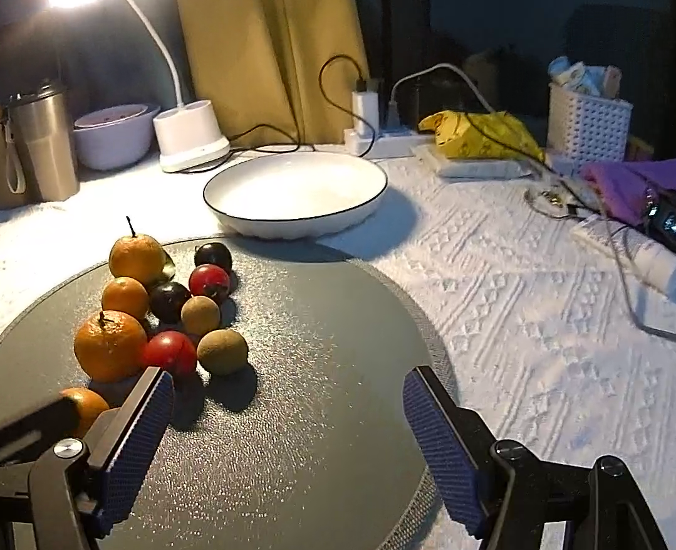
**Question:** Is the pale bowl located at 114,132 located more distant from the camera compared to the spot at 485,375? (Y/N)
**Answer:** Y

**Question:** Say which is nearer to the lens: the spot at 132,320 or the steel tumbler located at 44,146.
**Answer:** the spot at 132,320

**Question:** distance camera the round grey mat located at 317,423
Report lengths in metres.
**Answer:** 0.179 m

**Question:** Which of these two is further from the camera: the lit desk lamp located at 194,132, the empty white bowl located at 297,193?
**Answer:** the lit desk lamp

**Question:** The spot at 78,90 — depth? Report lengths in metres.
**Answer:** 0.498 m

